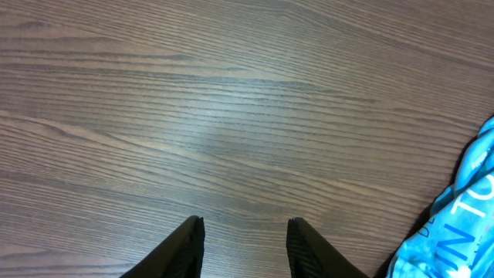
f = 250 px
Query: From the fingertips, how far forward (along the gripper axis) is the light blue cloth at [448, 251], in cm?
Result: 15.8 cm ahead.
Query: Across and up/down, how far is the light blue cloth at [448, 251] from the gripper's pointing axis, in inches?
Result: It's 10.2 in right and 7.5 in down in the gripper's frame.
